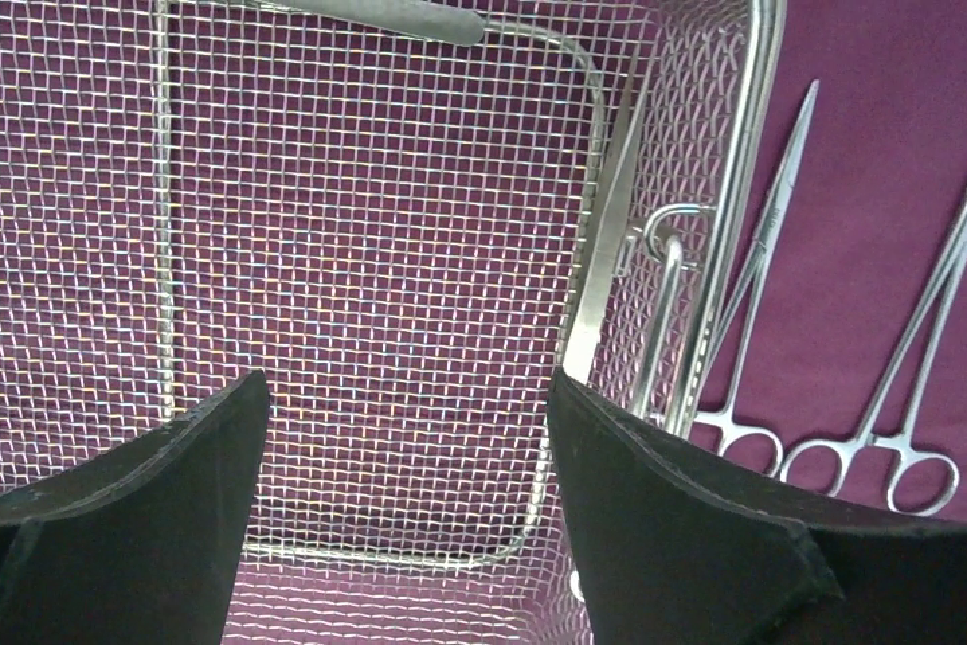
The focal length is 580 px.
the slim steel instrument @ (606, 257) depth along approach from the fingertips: 63 mm
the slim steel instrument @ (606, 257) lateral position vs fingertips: right by 69 mm
